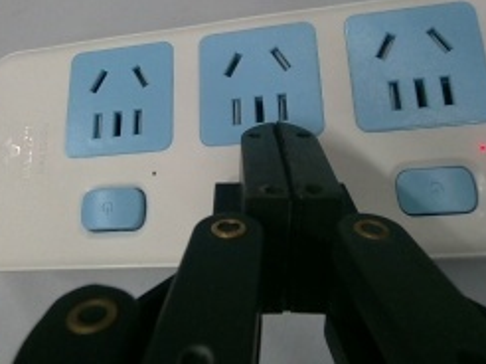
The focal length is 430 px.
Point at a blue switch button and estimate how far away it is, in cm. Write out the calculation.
Position in the image: (435, 190)
Edges: (398, 193), (475, 188)
Apparent span = sqrt((475 - 398)**2 + (193 - 188)**2) = 77 px
Physical span ~ 1.8 cm
Distance = focal length * physical span / apparent span = 430 * 1.8 / 77 = 10.1 cm
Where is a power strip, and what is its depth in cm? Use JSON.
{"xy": [413, 76], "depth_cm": 11.1}
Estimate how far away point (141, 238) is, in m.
0.115
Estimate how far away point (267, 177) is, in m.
0.078
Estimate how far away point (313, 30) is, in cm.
12.0
